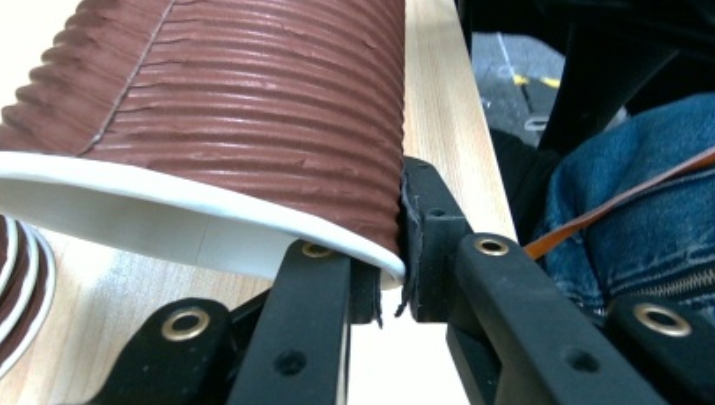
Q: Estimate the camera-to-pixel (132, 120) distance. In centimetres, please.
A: 6.4 centimetres
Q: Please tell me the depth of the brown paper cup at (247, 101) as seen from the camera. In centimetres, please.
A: 6.9 centimetres
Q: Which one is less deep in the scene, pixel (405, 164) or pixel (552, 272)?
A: Pixel (405, 164)
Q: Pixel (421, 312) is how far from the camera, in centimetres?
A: 8.8 centimetres
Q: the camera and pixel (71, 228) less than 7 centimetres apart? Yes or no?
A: No
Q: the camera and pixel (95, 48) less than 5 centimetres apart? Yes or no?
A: No
